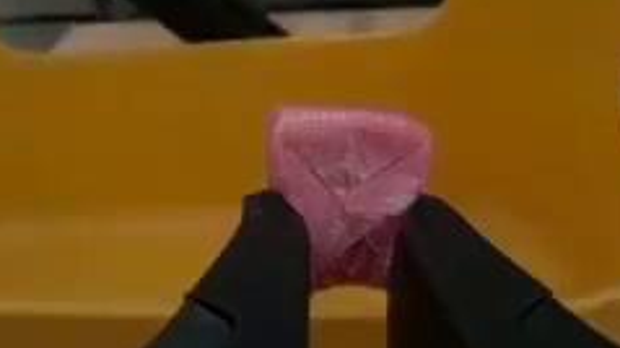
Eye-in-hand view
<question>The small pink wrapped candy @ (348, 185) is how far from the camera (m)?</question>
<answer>0.099 m.</answer>
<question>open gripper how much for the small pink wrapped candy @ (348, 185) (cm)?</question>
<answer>1.6 cm.</answer>
